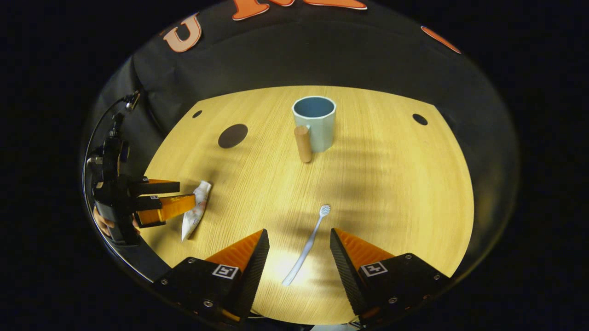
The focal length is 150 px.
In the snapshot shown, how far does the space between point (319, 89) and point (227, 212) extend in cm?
48.6

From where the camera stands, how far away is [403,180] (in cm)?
22.7

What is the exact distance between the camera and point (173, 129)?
490mm

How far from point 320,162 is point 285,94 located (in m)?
0.331

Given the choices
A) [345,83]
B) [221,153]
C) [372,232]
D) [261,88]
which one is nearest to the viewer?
[372,232]

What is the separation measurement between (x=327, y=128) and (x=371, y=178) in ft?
0.419

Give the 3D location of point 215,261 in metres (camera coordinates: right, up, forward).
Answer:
(-0.058, -0.076, 0.075)

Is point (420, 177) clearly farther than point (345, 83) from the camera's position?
No

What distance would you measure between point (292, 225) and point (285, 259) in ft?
0.219

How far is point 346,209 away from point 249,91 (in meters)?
0.597

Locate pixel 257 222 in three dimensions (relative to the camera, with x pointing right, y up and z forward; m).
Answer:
(-0.064, -0.102, 0.231)

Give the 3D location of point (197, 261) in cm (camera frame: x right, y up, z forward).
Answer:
(-6.6, -7.0, 6.3)

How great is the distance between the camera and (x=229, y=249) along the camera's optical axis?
9.8 cm

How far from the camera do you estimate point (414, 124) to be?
0.295 m

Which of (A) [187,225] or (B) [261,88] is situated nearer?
(A) [187,225]

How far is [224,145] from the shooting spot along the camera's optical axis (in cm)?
34.7

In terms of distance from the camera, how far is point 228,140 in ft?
1.166

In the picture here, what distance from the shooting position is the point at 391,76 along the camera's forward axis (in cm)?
29.7

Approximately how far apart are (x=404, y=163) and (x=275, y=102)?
0.406 metres

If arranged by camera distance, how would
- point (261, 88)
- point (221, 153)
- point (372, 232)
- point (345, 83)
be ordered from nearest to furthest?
point (372, 232), point (221, 153), point (345, 83), point (261, 88)

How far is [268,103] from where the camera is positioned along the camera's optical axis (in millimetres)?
425

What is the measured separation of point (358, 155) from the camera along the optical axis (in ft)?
0.895

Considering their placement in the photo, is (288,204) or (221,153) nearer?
(288,204)
